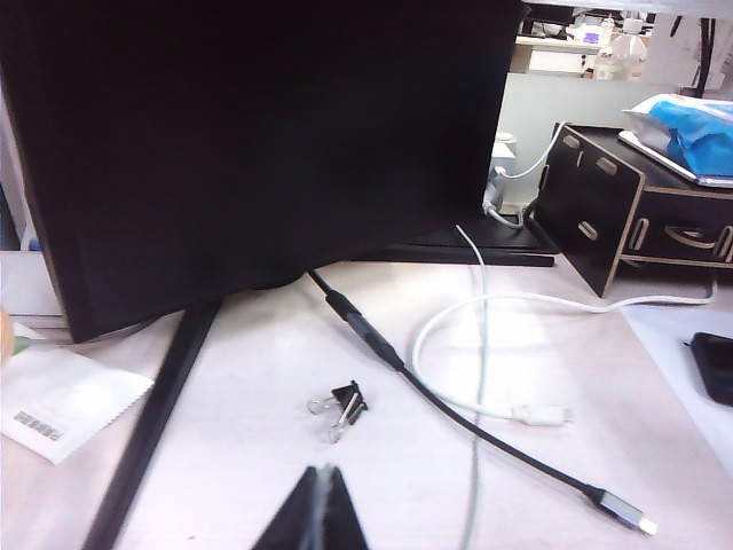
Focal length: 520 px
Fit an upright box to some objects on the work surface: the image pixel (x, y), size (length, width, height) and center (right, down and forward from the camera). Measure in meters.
1. black binder clip: [349, 399], [0.034, 0.028, 0.024], [-0.022, 0.079, 0.325] m

